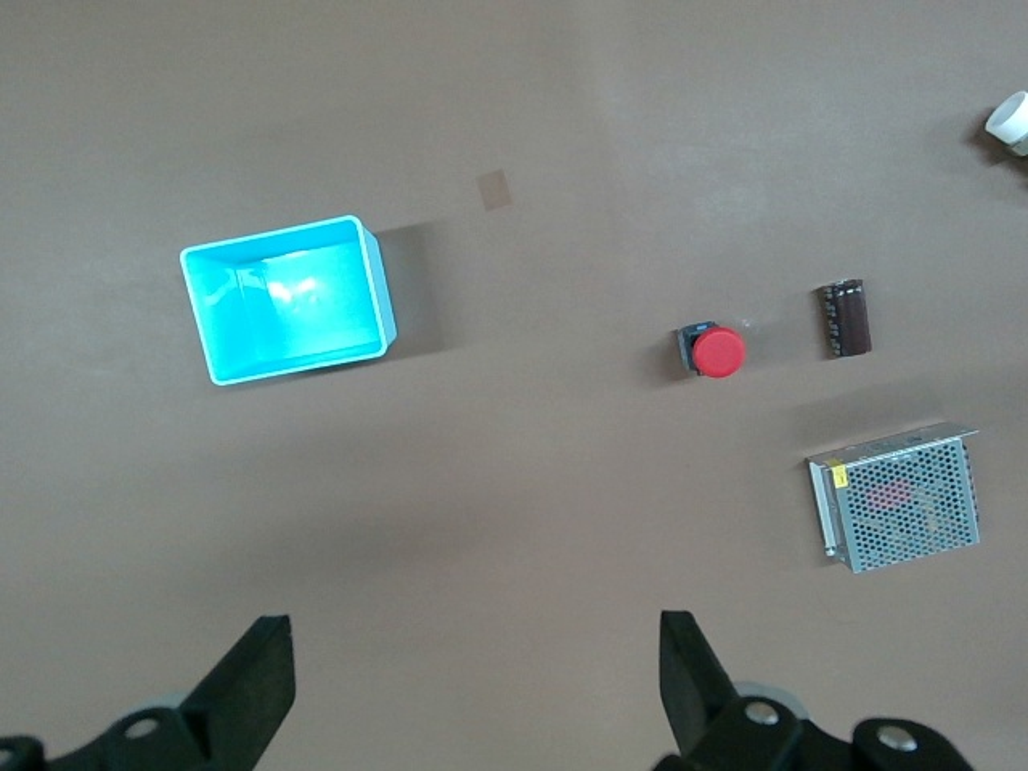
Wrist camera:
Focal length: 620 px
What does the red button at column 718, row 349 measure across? About 3.9 cm, judging by the image.
